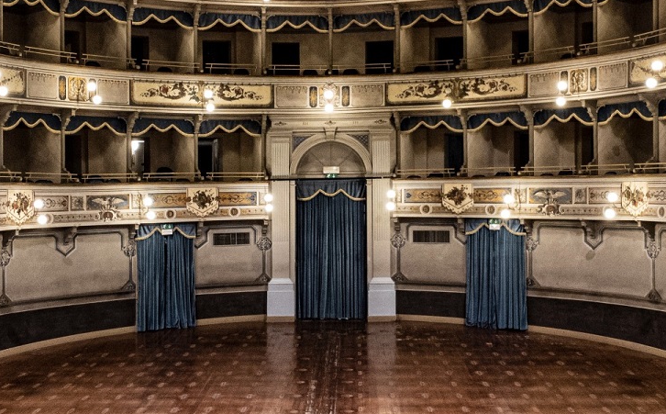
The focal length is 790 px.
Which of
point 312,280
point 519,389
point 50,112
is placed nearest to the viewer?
point 519,389

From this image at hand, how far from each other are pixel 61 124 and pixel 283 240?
7.61 meters

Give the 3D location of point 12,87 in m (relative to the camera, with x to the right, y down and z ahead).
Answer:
(-8.24, -3.06, 20.01)

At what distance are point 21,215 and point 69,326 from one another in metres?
4.27

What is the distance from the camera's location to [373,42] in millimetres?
25929

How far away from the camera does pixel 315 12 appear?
977 inches

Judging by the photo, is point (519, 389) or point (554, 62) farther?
point (554, 62)

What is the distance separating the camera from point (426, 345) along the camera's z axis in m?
21.7

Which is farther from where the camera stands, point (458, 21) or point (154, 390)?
point (458, 21)

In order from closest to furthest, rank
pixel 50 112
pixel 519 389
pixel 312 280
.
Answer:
pixel 519 389 → pixel 50 112 → pixel 312 280

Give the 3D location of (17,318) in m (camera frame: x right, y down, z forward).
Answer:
(-8.43, 2.99, 20.96)

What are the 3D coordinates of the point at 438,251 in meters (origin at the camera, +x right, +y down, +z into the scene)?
(3.33, 1.41, 25.03)

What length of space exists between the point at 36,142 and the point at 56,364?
654 cm

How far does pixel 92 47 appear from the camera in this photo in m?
23.8

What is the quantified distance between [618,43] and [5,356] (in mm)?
18778

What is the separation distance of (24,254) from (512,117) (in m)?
14.5

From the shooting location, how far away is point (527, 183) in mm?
22482

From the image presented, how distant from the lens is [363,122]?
2481 centimetres

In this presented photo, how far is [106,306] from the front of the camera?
2316 cm

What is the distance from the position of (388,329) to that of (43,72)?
1226cm

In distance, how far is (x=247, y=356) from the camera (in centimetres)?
2053

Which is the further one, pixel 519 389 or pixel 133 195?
pixel 133 195

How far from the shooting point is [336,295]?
2551 cm
